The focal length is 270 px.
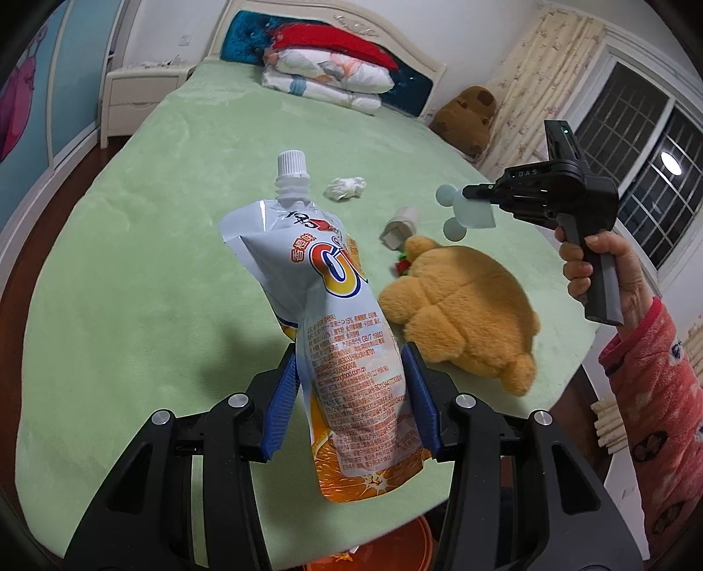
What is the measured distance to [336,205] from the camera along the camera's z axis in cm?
42.1

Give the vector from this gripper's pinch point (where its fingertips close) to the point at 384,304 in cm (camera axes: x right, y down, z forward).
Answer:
(3.3, -1.5, 15.4)

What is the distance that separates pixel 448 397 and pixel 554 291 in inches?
31.91

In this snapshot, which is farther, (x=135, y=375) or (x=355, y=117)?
(x=355, y=117)

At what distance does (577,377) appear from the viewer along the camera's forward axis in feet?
4.711

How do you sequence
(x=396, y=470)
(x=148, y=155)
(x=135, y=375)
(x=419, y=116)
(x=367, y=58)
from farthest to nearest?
(x=419, y=116) → (x=367, y=58) → (x=148, y=155) → (x=135, y=375) → (x=396, y=470)

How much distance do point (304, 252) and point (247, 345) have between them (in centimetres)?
12.9

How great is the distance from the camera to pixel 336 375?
0.094 metres

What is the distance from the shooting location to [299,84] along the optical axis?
1040mm

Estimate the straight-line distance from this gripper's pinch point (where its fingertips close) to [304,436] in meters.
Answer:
0.098

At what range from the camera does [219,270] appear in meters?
0.238

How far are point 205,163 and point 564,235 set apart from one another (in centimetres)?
49.4

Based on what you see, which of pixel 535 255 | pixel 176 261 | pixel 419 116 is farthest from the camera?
pixel 419 116

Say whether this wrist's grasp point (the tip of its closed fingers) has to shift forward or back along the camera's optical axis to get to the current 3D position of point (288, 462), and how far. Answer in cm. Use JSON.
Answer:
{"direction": "forward", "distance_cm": 3.0}

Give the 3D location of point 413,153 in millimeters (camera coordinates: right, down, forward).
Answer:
(241, -533, 983)

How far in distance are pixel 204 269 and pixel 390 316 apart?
19.3 cm

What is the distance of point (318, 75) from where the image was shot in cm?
103.1

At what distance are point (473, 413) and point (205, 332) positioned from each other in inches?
7.79

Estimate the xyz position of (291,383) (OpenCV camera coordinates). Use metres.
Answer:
(-0.025, 0.039, 0.102)

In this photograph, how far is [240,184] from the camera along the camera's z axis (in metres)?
0.351

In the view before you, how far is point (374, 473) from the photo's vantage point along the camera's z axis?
8.8 cm

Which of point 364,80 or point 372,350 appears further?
point 364,80

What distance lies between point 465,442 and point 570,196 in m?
0.263

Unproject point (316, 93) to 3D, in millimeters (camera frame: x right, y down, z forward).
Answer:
(-185, -963, 1101)

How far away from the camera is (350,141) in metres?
0.750

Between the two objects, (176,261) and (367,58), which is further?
(367,58)

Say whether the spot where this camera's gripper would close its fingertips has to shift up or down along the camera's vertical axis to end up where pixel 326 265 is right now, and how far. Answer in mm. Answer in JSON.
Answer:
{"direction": "up", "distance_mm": 43}
